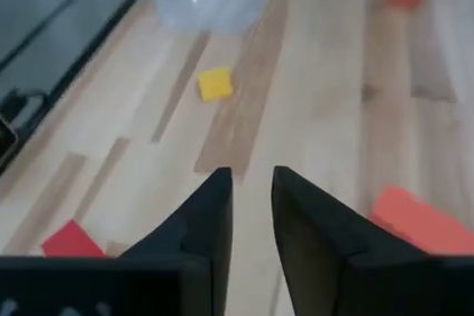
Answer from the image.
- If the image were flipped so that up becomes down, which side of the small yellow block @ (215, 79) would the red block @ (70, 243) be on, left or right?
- left
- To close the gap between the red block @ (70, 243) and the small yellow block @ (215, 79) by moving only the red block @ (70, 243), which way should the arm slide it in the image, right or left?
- right
